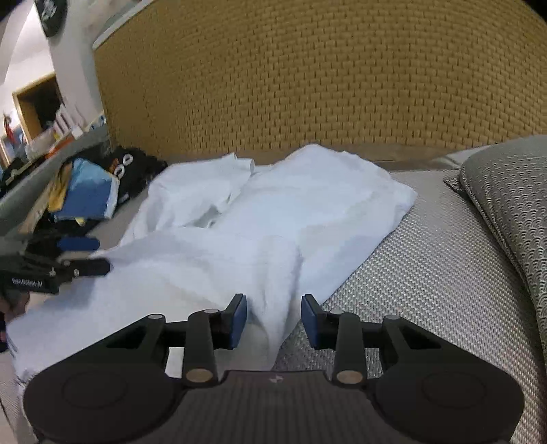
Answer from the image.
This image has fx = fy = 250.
What is the depth value of the bed at pixel (427, 273)? A rough figure will do.
Approximately 17 cm.
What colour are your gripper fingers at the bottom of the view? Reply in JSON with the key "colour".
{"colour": "black"}
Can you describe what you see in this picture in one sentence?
A crumpled white cloth item lies on a grey fabric-covered surface in front of a tan woven panel, with my black gripper fingers in the foreground and some clutter at the left.
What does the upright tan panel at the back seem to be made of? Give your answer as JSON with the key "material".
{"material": "woven cane or rattan"}
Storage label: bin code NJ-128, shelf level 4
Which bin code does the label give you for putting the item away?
Bin code NJ-128
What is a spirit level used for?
It is used to check whether a surface is perfectly horizontal or vertical.
